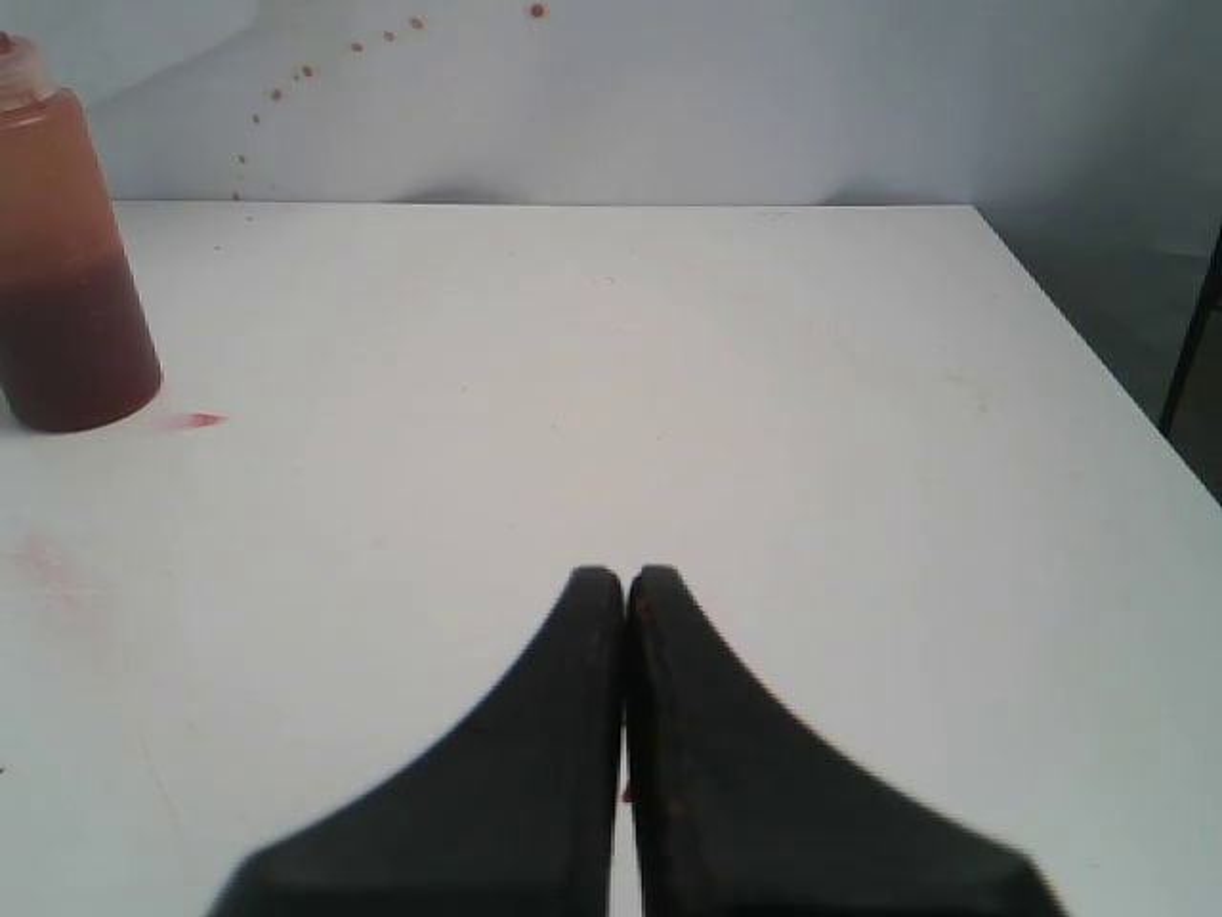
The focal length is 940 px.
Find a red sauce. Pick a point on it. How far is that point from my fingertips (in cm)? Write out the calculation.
Where the fingertips would meet: pixel (621, 684), depth ≈ 12.0 cm
Red sauce: pixel (79, 358), depth ≈ 44.3 cm
Ahead = object depth - fingertip depth = 44.3 - 12.0 = 32.3 cm
Right of the fingertips ≈ -24.9 cm
Down from the fingertips ≈ -6.2 cm
Straight-line distance = √(ahead² + right² + down²) = √(32.3² + (-24.9)² + (-6.2)²) = 41.3 cm
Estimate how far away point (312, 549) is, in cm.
39.3
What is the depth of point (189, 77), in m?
0.67
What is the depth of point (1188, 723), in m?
0.33
